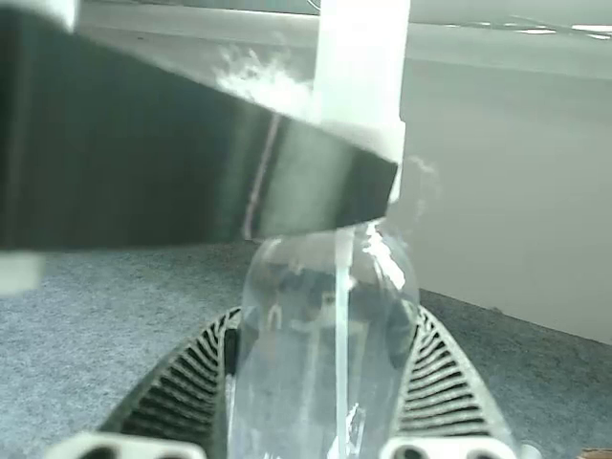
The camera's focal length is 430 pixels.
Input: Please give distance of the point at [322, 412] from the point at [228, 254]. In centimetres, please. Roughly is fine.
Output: About 43 centimetres.
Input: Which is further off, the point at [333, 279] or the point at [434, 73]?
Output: The point at [434, 73].
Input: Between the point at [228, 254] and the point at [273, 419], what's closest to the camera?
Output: The point at [273, 419].
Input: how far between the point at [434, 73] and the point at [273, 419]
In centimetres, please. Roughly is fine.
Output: About 39 centimetres.
